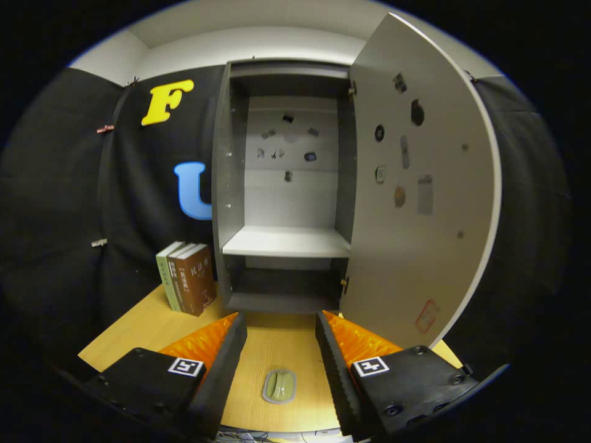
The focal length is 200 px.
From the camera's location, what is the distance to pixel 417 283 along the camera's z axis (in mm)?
241

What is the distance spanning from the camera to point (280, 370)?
1.195ft

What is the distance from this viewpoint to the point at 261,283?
2.179 ft

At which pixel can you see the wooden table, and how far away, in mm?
(143, 332), 404 mm

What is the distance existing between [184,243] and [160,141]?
1.683 ft

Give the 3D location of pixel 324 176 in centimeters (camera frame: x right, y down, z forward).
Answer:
(11.1, -19.3, 74.0)

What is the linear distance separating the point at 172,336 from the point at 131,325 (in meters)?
0.19

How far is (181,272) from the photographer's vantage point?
524 millimetres

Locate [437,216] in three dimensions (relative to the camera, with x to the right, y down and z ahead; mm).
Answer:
(181, -9, 212)

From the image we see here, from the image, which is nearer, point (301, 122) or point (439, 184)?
point (439, 184)

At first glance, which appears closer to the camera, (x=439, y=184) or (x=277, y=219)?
(x=439, y=184)

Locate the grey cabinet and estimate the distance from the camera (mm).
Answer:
[222,184], 469 mm

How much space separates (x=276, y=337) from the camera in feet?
1.63

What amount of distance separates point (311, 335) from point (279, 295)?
0.18m

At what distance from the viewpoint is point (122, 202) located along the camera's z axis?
0.69 m

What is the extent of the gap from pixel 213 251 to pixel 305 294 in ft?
1.29

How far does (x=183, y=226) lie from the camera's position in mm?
742

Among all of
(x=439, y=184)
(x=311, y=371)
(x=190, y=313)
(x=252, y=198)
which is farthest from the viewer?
(x=252, y=198)

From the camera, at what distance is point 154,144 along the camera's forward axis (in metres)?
0.65
